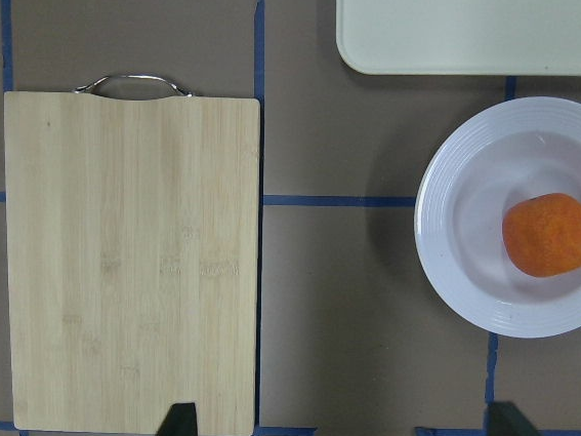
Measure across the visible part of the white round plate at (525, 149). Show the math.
Physical span ~ 21.9 cm
Edge pixels: (520, 98), (520, 337)
Span in the image = 337 - 98 = 239 px
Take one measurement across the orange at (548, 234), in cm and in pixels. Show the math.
Physical span ~ 6.9 cm
Edge pixels: (536, 197), (561, 273)
Span in the image = sqrt((561 - 536)**2 + (273 - 197)**2) = 80 px
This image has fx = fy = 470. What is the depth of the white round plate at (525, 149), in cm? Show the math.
Distance = focal length * physical span / span in the image = 470 * 21.9 / 239 = 43.1 cm
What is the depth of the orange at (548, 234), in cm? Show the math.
Distance = focal length * physical span / span in the image = 470 * 6.9 / 80 = 40.5 cm
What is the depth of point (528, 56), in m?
0.45
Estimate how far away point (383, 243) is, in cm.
46.6
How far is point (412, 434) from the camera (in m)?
0.49
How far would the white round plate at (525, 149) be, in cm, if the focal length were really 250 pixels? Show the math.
Distance = focal length * physical span / span in the image = 250 * 21.9 / 239 = 22.9 cm
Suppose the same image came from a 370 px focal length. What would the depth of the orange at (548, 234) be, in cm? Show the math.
Distance = focal length * physical span / span in the image = 370 * 6.9 / 80 = 31.9 cm
